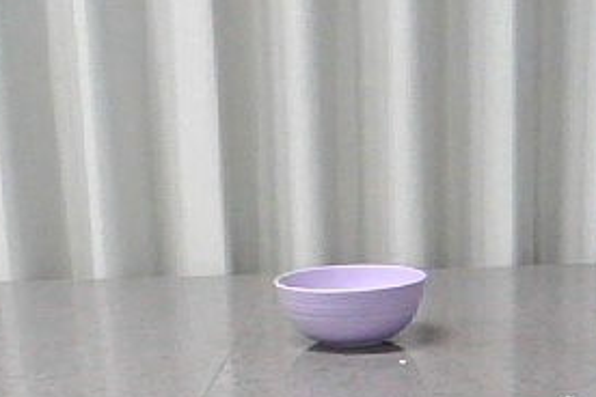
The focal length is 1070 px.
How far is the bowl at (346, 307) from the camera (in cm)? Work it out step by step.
Physical size ≈ 11.5 cm
Edge pixels: (283, 307), (417, 307)
Size in the image = 417 − 283 = 134 px
Depth = focal length × physical size ÷ size in the image = 1070 × 11.5 ÷ 134 = 91.8 cm
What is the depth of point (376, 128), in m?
1.327
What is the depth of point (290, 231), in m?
1.375
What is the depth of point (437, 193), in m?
1.342
